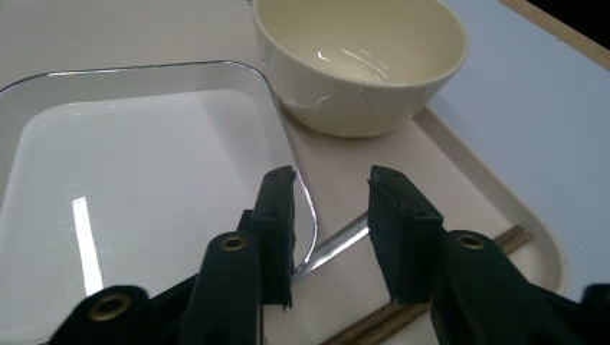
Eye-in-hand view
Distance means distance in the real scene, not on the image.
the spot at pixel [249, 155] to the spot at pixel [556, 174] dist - 21 cm
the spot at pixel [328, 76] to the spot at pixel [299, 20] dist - 10 cm
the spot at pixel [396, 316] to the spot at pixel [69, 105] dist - 22 cm
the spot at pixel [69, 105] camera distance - 19 cm
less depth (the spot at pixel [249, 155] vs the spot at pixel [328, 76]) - the spot at pixel [328, 76]
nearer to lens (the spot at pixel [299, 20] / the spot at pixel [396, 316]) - the spot at pixel [396, 316]
